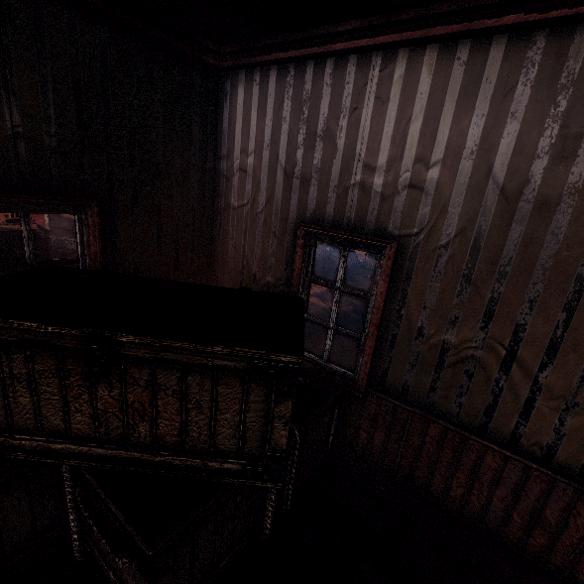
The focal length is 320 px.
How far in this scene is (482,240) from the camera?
93.6 inches

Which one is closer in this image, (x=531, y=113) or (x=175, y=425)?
(x=175, y=425)

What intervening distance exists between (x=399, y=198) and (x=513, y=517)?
9.14 ft

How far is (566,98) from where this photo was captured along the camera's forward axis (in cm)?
198

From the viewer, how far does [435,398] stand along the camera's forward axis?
278cm

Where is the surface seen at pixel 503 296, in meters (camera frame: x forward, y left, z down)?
(2.35, -1.59, 0.04)

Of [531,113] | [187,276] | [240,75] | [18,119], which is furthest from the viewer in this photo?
[187,276]

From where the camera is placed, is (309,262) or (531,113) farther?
(309,262)

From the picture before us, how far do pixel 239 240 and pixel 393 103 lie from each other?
2.17 metres

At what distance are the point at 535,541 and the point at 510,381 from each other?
1322mm

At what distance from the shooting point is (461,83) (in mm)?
2303

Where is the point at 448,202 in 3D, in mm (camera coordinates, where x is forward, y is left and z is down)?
(2474, -1231, -699)

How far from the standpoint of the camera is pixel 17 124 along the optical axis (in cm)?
246

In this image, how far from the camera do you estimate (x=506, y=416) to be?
2.47m

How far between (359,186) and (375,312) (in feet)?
3.80

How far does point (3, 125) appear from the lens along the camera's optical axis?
7.90ft

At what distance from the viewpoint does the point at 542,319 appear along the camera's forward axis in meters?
2.23

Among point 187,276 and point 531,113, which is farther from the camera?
point 187,276

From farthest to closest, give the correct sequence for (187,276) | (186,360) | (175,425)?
(187,276) > (175,425) > (186,360)

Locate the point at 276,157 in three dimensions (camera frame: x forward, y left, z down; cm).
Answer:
(339, 16, -143)

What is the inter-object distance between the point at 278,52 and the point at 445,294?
9.09ft

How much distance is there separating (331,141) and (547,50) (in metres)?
1.59

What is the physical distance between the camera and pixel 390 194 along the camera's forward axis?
2.74m
